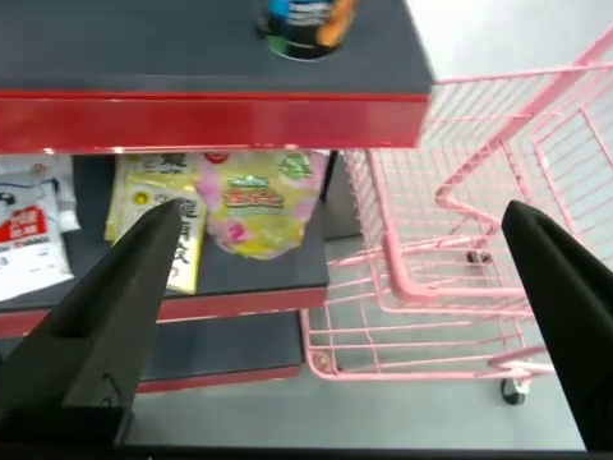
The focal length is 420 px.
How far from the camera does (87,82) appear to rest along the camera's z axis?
25.6cm

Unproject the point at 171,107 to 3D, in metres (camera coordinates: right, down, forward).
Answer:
(-0.086, -0.078, 0.270)

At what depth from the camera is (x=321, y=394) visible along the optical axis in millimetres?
1077

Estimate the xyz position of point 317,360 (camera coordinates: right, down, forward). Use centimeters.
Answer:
(2.6, 31.1, 99.9)

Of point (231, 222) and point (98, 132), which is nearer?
point (98, 132)

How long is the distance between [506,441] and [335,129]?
3.621 feet

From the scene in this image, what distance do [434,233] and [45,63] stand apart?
1.186m

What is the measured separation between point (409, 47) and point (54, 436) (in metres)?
0.315

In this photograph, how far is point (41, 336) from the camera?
7.8 cm

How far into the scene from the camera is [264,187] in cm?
55.3

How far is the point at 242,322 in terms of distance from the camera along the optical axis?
1014 millimetres

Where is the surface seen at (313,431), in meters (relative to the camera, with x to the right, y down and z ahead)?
(0.018, 0.497, 1.039)

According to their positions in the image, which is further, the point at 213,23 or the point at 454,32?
the point at 454,32

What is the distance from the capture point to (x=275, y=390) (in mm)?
1066

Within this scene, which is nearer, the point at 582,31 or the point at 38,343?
the point at 38,343

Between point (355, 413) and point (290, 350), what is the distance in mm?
249

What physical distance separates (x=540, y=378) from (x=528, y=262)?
127.5 cm

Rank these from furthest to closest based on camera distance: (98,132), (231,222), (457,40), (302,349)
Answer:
(457,40) → (302,349) → (231,222) → (98,132)

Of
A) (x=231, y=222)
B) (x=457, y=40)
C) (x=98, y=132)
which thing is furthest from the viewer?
(x=457, y=40)

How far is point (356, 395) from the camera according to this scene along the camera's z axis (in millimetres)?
1087

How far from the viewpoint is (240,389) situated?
3.465ft

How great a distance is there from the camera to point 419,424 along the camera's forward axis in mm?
1076

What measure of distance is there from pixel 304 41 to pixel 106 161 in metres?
0.549
